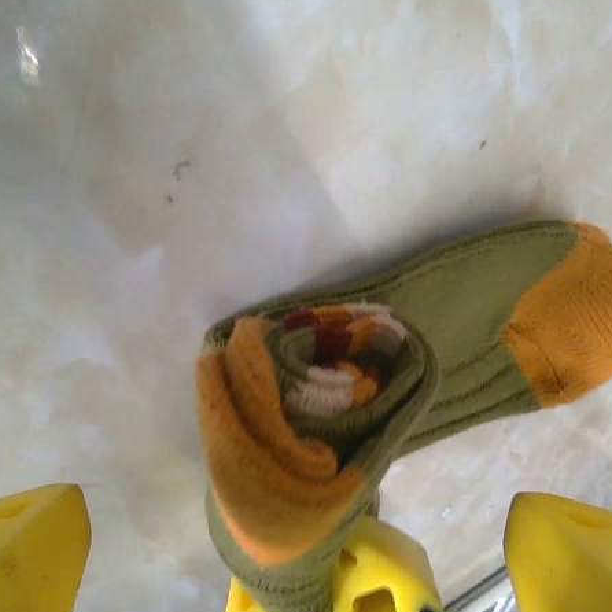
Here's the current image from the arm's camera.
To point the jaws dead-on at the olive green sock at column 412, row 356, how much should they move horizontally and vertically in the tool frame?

Right by 0.025 m and up by 0.014 m.

